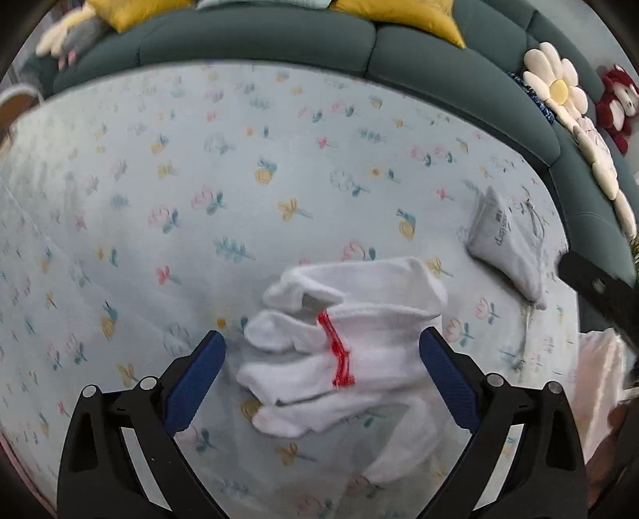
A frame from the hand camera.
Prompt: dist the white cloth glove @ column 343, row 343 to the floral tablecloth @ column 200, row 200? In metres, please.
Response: 0.117 metres.

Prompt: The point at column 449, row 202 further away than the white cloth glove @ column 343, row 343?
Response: Yes.

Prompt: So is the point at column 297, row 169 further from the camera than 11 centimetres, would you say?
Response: Yes.

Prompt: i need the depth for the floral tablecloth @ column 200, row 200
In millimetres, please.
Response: 136 millimetres.

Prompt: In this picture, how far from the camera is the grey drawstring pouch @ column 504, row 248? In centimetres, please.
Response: 14.1 centimetres.

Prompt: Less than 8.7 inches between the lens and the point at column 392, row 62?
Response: No.

